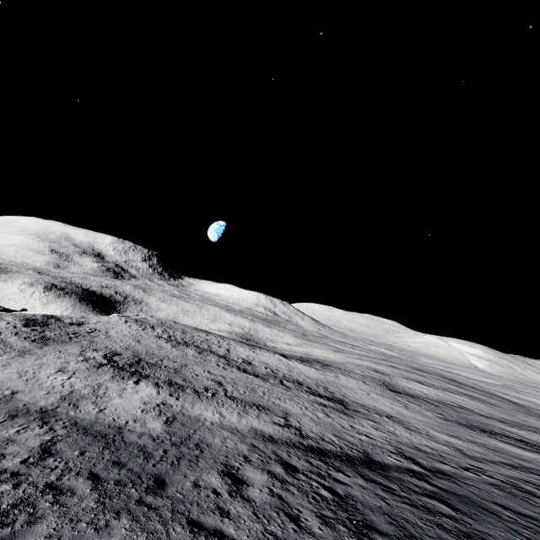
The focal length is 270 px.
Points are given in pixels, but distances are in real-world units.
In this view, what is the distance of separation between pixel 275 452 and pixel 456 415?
36.2 meters

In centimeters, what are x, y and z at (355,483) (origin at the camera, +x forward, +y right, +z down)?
(1130, 359, 892)

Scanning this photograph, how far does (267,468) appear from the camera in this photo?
11.2 metres

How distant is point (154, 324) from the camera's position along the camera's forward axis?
2004 inches

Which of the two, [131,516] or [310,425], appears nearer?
[131,516]

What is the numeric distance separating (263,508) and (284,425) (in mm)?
10115

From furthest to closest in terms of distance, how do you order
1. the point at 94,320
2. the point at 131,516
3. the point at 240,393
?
the point at 94,320 → the point at 240,393 → the point at 131,516

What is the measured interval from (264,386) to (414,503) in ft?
60.4

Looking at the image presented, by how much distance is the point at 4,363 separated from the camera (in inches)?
703

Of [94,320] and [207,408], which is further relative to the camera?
[94,320]

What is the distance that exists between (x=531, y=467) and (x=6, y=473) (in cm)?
3067

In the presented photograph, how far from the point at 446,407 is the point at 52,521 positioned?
1992 inches

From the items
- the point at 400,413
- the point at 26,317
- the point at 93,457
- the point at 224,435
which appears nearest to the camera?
the point at 93,457

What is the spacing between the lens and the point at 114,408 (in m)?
14.8

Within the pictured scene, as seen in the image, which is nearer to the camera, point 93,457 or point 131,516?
point 131,516

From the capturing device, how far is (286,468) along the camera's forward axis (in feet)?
37.8

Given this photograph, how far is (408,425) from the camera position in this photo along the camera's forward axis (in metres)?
25.3

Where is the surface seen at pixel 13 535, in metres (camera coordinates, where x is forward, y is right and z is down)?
(5.56, -5.29, 5.46)

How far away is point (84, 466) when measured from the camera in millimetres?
8688

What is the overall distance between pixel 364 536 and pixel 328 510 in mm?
1351

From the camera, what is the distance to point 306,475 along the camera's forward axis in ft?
36.8

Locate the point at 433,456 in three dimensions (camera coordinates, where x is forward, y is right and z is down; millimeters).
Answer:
(17719, 10714, 12209)

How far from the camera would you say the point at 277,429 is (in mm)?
16953
